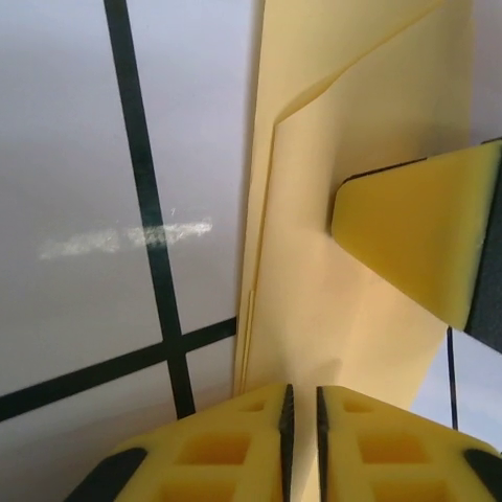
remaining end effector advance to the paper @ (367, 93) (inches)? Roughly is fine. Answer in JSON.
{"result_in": 2}
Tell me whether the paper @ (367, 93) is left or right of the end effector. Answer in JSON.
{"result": "right"}
